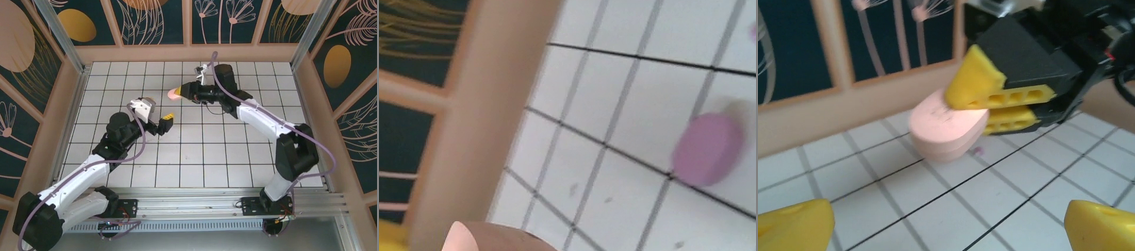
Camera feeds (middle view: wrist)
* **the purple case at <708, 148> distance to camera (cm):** 31.8
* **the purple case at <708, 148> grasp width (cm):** 4.4
